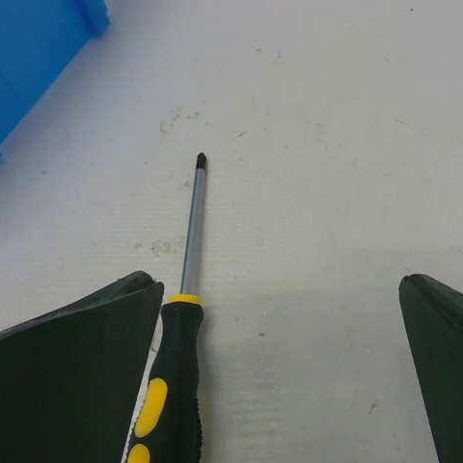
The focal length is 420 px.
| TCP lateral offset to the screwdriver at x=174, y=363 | 4.7 cm to the left |
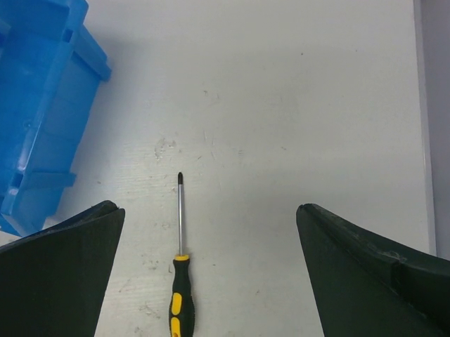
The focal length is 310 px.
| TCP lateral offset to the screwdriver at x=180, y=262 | 3.7 cm to the left |
